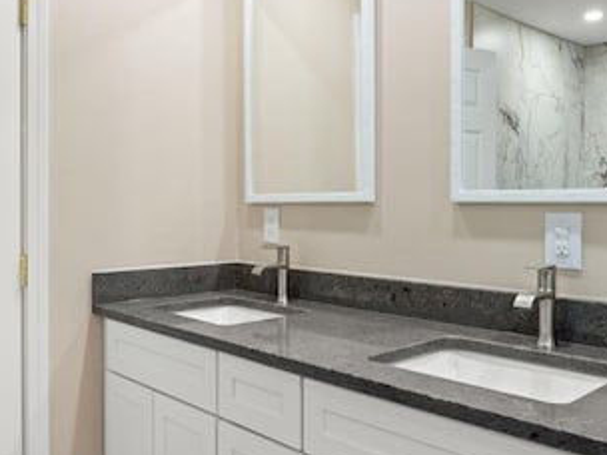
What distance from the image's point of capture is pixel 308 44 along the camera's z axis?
86.0 inches

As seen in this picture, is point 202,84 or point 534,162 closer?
point 534,162

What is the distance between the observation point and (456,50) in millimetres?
1720

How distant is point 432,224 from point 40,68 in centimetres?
129

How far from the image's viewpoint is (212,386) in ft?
5.36

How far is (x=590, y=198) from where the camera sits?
57.5 inches

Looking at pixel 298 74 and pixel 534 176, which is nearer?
pixel 534 176

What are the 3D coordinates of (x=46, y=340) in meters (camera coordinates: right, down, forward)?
(-0.79, 0.35, 1.99)

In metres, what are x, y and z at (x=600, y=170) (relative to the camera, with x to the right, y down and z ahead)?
(0.71, -0.14, 1.46)

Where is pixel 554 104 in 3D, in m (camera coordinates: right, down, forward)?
(0.64, -0.31, 1.53)

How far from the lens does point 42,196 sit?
1.95 m

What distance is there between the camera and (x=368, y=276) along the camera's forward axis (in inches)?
78.8

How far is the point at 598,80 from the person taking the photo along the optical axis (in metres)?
1.44

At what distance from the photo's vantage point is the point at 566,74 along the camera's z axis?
1.50 m

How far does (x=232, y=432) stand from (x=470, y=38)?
4.02 ft

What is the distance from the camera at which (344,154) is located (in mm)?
2055

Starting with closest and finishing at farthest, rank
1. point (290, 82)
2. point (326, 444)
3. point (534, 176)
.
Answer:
point (326, 444) < point (534, 176) < point (290, 82)

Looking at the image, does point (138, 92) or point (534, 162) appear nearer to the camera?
point (534, 162)

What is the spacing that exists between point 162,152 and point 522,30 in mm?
1302

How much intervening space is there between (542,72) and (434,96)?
332mm

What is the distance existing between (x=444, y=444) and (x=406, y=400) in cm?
10

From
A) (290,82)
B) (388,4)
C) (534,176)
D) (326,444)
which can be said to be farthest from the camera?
(290,82)

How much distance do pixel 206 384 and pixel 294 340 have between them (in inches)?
10.7
